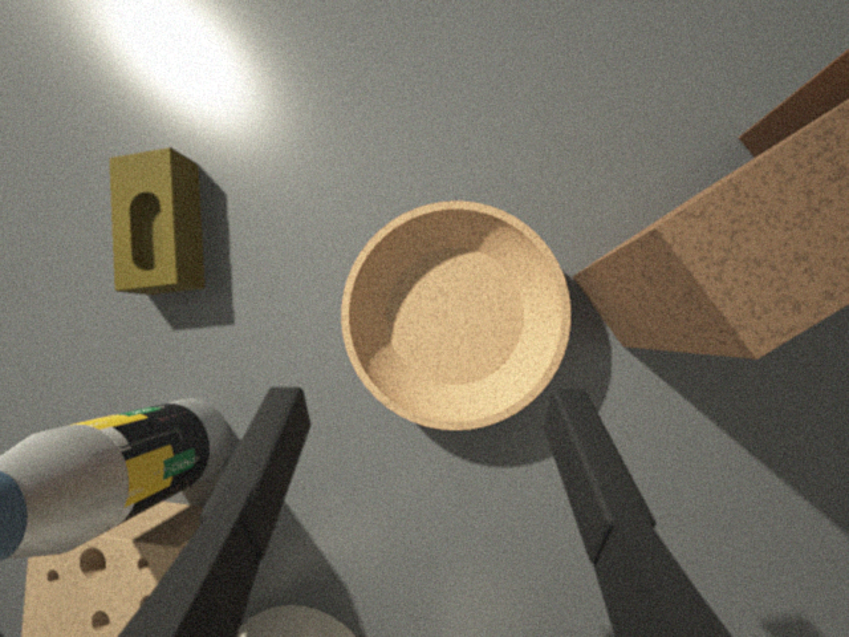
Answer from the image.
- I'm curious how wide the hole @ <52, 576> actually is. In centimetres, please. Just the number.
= 0.7
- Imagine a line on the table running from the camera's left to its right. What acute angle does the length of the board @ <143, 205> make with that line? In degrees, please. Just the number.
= 85
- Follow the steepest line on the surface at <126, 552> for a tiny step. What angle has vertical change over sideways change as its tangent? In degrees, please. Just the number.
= 0
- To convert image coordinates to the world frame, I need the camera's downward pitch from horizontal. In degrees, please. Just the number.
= 82
